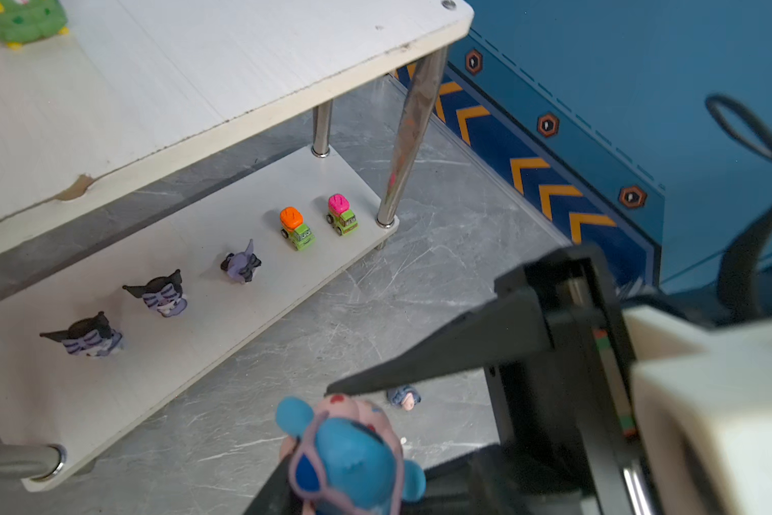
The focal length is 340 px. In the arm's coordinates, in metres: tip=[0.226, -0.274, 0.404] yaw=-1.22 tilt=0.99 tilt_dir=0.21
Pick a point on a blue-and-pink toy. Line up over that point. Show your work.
Blue-and-pink toy: pixel (350, 474)
Where the gripper would land: (324, 479)
Gap right in the picture ~ -0.012 m (as if seen from straight overhead; perspective puts the point's pixel right of the landing spot)
Gap up in the picture ~ -0.001 m
Picture right, in the arm's axes = (cos(yaw), sin(yaw)) = (cos(-1.22), sin(-1.22)) = (0.344, -0.939)
Picture up, in the arm's axes = (-sin(yaw), cos(yaw)) = (0.939, 0.344)
Move = gap right * picture right + gap up * picture up = -0.012 * (0.344, -0.939) + (-0.001) * (0.939, 0.344) = (-0.005, 0.011) m
New position = tip + move = (0.226, -0.274) + (-0.005, 0.011) = (0.221, -0.263) m
Distance to move = sqrt((-0.005)**2 + 0.011**2) = 0.012 m
Lined up to begin with (within 0.02 m)? 0.012 < 0.02, so yes
